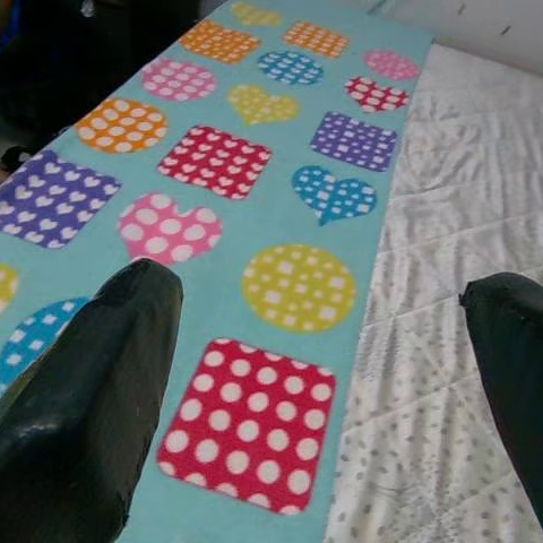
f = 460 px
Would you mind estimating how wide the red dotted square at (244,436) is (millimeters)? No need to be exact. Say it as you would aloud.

one hundred thirty-two millimetres

